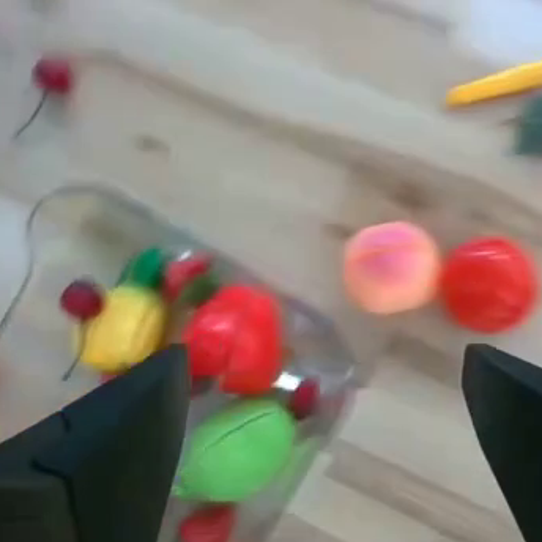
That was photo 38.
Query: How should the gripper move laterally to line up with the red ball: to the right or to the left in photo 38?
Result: right
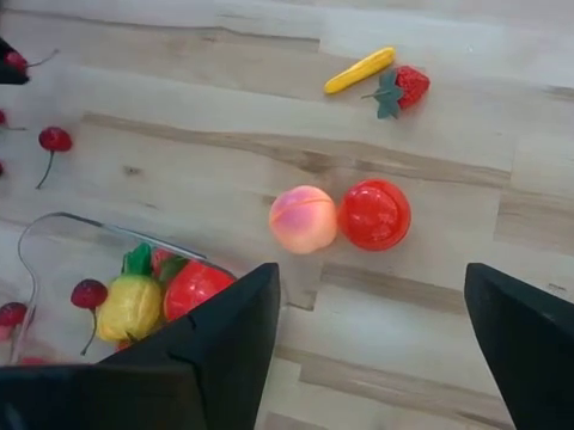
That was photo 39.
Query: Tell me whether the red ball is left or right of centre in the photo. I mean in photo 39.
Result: right
